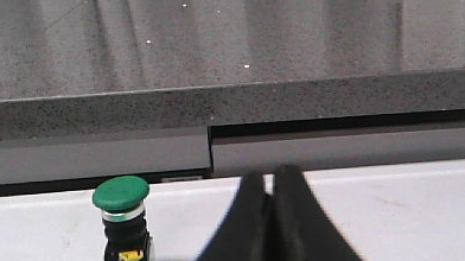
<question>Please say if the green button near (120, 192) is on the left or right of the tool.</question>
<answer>Left.</answer>
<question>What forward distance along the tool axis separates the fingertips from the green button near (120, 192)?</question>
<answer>0.243 m.</answer>
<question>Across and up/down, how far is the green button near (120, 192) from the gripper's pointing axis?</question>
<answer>0.104 m left, then 0.159 m down.</answer>
